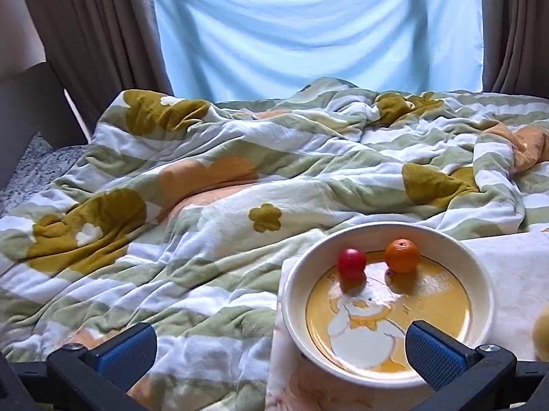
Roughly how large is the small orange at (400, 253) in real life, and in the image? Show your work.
Real size ~ 3.4 cm
Endpoints: (396, 239), (407, 272)
Size in pixels = sqrt((407 - 396)**2 + (272 - 239)**2) = 35 px
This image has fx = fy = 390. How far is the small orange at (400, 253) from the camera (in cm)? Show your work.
Distance from the camera = focal length * real size / size in pixels = 390 * 3.4 / 35 = 37.9 cm
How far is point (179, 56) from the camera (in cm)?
140.8
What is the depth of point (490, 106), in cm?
107.0
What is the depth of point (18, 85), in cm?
105.8
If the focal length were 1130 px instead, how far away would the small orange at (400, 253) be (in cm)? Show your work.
Distance from the camera = focal length * real size / size in pixels = 1130 * 3.4 / 35 = 109.8 cm
